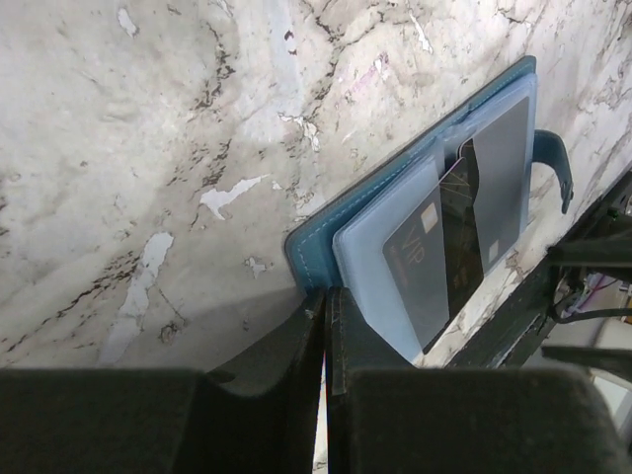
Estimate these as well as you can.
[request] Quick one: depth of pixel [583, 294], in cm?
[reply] About 43.2 centimeters.
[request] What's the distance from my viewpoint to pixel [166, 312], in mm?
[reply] About 115 millimeters.
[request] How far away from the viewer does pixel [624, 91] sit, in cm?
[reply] About 32.8 centimeters.
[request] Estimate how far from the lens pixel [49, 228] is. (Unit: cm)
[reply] About 9.0 centimeters.
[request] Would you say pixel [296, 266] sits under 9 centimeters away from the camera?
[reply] No.
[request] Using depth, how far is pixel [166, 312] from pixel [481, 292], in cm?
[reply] About 20.6 centimeters.
